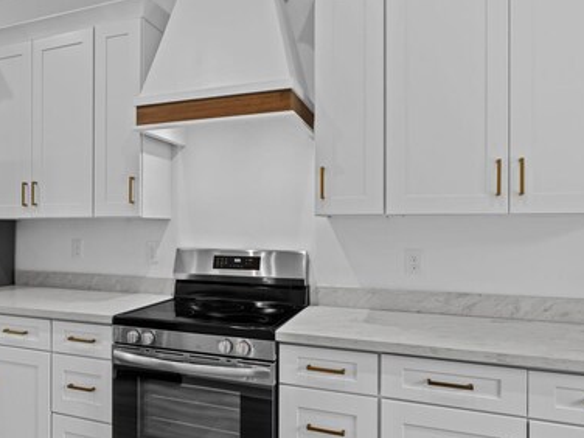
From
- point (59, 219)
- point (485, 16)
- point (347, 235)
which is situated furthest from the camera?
point (59, 219)

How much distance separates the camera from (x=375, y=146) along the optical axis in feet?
7.09

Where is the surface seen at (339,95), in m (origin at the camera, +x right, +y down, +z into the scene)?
(0.19, -0.53, 2.20)

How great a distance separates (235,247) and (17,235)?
5.42 feet

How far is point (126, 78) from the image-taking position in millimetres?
2604

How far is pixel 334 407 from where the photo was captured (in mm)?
1918

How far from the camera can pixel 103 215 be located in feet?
8.69

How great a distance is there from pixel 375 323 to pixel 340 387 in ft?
1.16

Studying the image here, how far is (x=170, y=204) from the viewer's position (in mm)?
2838

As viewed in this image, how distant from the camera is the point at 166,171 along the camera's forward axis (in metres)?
2.81

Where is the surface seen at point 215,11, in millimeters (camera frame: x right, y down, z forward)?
(-364, -968, 2337)

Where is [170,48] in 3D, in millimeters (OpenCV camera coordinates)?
(-583, -808, 2351)

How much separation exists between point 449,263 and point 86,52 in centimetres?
218

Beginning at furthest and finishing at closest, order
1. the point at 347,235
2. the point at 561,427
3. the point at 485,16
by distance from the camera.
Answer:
the point at 347,235 > the point at 485,16 > the point at 561,427

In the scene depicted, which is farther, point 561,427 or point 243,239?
point 243,239

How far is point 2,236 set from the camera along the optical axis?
10.3 feet

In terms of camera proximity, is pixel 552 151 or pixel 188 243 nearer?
pixel 552 151

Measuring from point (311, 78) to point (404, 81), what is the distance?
0.65 m

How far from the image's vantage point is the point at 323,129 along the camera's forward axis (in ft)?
7.29

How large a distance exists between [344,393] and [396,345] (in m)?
0.28

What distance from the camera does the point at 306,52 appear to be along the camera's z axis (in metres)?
2.65

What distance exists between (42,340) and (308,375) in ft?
4.44
